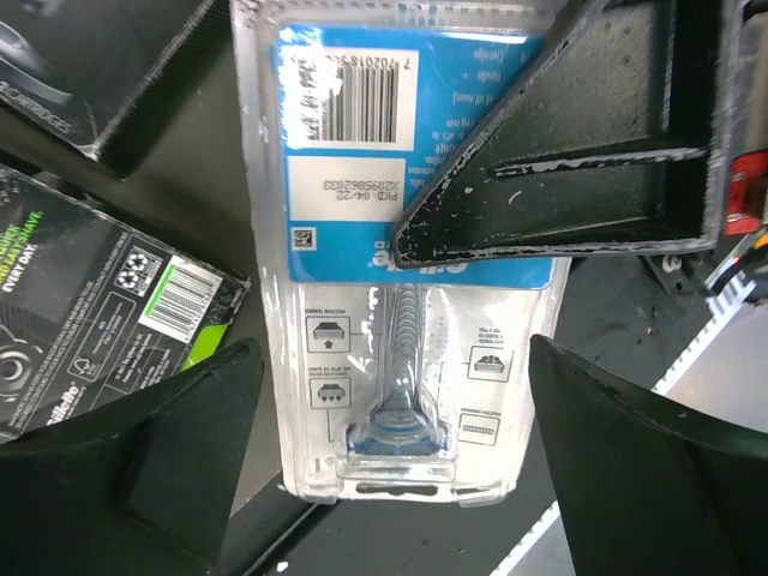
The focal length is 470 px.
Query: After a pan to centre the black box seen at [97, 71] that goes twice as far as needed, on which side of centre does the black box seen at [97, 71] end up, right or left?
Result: right
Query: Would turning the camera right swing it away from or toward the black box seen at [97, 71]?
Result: away from
